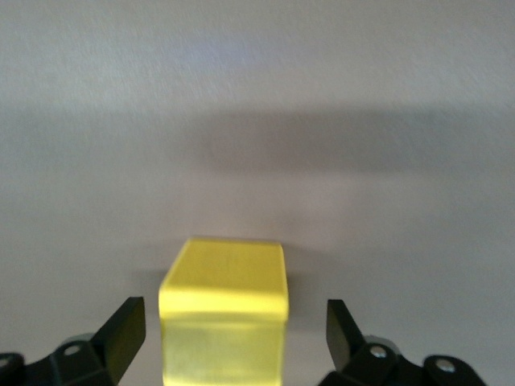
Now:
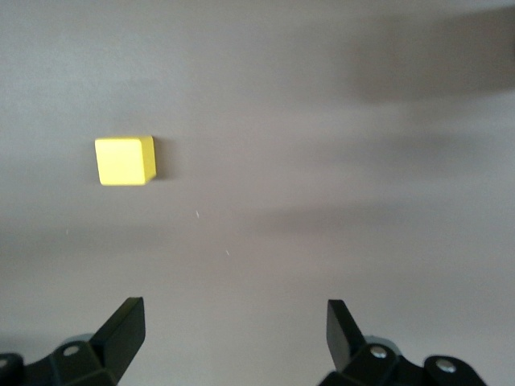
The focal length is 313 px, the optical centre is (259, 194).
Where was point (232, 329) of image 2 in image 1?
out of view
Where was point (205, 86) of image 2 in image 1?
[436, 141]
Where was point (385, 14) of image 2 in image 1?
out of view
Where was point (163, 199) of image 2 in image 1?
[286, 370]
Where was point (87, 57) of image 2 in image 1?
[151, 52]
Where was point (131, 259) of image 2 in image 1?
out of view
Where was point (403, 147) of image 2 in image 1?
out of view
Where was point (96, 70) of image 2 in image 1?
[169, 85]
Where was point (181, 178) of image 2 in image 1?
hidden
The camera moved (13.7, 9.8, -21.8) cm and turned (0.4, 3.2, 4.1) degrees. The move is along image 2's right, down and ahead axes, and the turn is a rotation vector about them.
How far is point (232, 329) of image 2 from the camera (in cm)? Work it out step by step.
Same point in image 1: out of view, so can't triangulate
Depth ≈ 46.1 cm
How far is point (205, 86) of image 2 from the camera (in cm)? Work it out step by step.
Same point in image 1: (436, 141)
Lens distortion: small
With the camera's turn undone = (436, 141) rotated by (-0.4, -3.2, -4.1) degrees = (409, 133)
Disparity in x = 409 − 205 = 204 px
Pixels from centre = 409 − 259 = 150 px
Depth = (focal length × move right − pixels from centre × move ahead) ÷ disparity = (313 × 13.7 − 150 × (-21.8)) ÷ 204 = (4288.1 − (-3270)) ÷ 204 = 7558.1 ÷ 204 = 37.0 cm
